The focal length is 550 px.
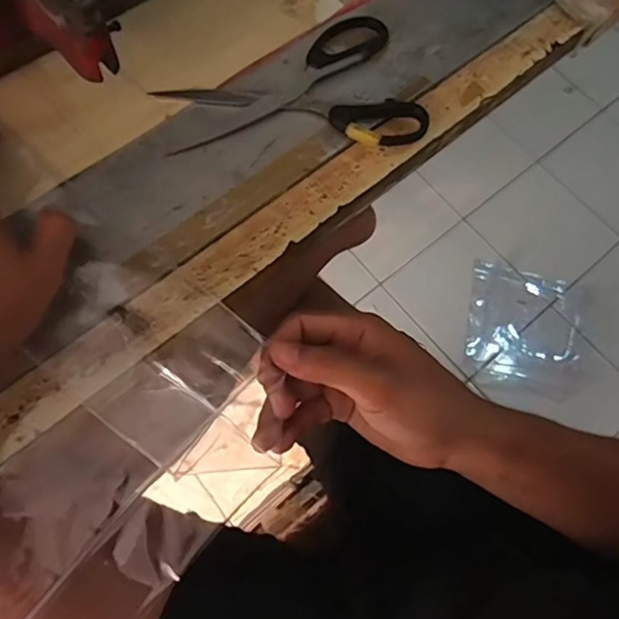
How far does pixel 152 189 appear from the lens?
0.362 meters

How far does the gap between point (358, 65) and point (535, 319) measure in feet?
3.714

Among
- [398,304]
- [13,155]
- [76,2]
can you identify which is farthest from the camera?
[398,304]

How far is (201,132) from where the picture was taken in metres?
0.382

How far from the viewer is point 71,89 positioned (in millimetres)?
376

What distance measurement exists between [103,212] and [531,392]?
121.3 centimetres

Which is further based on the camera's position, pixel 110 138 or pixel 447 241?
pixel 447 241

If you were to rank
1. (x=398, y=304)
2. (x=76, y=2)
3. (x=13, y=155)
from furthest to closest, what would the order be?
(x=398, y=304) > (x=13, y=155) > (x=76, y=2)

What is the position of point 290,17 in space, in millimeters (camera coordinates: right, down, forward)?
(-16, -231, 427)

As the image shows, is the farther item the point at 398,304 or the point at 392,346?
the point at 398,304

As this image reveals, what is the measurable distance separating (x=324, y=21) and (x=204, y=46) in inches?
3.83

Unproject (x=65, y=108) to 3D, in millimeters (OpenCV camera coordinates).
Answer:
(-171, -141, 373)

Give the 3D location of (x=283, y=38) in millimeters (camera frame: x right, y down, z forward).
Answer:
(-21, -212, 420)

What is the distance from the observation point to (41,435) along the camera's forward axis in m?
0.305

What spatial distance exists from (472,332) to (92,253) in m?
1.158

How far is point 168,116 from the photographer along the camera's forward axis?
38.3cm

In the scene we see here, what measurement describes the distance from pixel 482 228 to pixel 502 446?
3.918 ft

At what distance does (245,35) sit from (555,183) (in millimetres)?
1348

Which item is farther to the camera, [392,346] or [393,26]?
[393,26]

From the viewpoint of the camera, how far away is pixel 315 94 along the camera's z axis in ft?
1.318

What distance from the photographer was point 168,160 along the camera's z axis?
0.371 meters

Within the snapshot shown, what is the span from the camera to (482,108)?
430 millimetres

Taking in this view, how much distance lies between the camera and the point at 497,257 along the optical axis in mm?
1436
